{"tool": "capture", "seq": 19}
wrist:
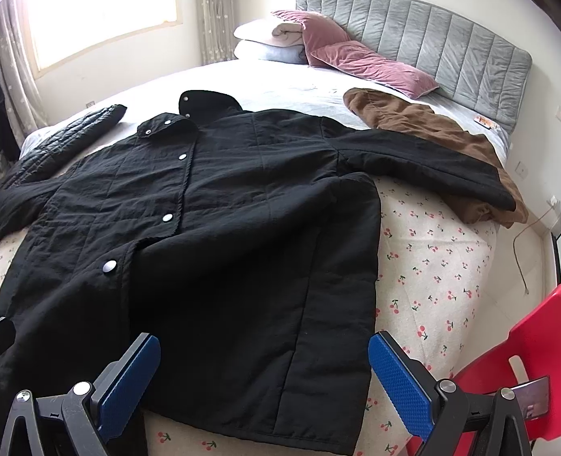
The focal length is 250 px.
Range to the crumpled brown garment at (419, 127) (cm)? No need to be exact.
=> 55cm.
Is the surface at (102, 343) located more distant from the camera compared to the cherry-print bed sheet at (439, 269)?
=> No.
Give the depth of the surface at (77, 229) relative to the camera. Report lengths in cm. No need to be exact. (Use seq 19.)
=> 29cm.
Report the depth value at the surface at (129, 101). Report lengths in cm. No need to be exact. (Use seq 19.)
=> 91cm.
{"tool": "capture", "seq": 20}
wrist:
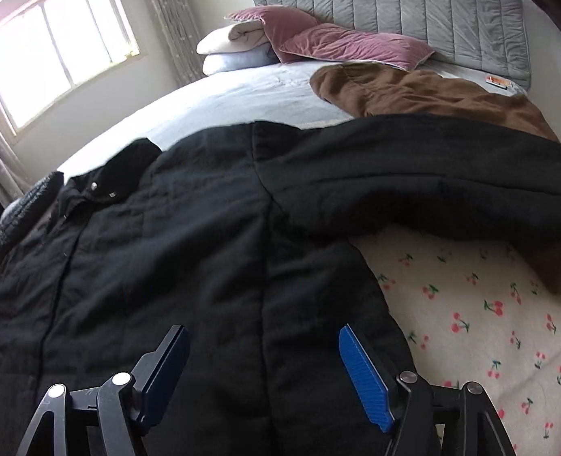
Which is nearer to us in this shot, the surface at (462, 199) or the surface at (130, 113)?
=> The surface at (462, 199).
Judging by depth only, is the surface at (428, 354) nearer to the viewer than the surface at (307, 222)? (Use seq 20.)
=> Yes.
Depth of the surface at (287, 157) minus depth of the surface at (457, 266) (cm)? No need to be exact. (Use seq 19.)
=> 11cm.
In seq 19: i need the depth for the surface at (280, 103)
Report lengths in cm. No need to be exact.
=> 72cm.
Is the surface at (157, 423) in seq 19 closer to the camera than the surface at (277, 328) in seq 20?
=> No.
